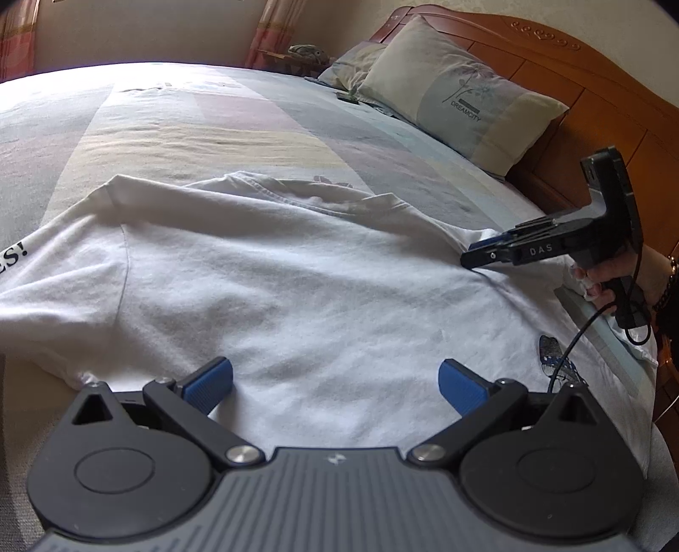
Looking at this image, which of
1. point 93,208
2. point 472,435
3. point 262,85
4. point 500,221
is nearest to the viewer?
point 472,435

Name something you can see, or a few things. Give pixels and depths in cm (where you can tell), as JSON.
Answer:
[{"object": "wooden headboard", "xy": [594, 94]}, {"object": "white T-shirt", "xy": [297, 276], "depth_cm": 21.7}]

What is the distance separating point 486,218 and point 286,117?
39.0 cm

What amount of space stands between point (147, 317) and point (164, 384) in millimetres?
70

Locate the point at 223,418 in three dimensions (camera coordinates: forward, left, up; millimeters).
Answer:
(126, 50, -59)

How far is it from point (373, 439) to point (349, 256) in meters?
0.151

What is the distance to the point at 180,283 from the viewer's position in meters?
0.170

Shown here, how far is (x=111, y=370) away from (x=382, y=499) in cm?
13.1

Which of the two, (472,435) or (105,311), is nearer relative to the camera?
(472,435)

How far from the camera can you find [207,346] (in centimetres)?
15.2

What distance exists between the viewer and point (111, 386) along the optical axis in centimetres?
11.0

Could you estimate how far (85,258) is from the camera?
150 millimetres

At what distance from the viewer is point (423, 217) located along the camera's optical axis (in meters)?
0.310

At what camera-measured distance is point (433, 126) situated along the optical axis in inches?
34.74

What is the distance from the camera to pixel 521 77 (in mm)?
815

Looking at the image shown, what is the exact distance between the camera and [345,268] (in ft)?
0.795

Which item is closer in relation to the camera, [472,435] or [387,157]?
[472,435]

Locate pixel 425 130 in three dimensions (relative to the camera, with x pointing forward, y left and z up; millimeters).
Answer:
(923, -291, 512)
